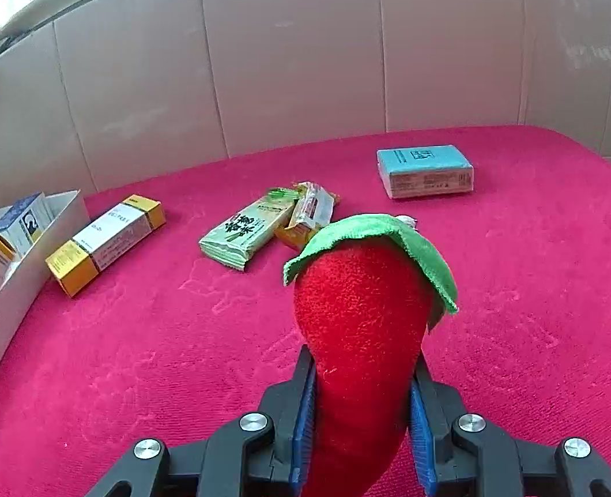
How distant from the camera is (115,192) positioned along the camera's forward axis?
0.415 meters

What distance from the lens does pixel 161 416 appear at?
0.524ft

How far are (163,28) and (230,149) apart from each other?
17.5cm

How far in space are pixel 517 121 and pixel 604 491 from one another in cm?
49.5

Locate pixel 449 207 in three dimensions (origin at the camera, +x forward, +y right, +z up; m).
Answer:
(0.267, 0.115, 0.034)

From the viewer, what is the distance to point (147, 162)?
416 mm

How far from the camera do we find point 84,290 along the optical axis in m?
0.255

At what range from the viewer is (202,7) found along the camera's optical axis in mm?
317

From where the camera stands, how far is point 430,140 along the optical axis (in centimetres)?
38.6

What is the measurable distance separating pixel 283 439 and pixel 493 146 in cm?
39.2

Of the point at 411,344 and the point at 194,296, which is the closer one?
the point at 411,344

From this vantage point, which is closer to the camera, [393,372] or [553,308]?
[393,372]

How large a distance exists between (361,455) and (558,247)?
21.3 cm

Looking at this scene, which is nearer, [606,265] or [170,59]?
[606,265]

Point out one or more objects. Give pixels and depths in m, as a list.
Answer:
- red plush chili (362,326): 0.096 m

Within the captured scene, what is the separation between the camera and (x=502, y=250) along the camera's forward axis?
0.711 feet

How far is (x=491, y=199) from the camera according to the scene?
0.267 m

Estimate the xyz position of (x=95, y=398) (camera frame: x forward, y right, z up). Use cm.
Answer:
(17.2, -12.9, -8.6)
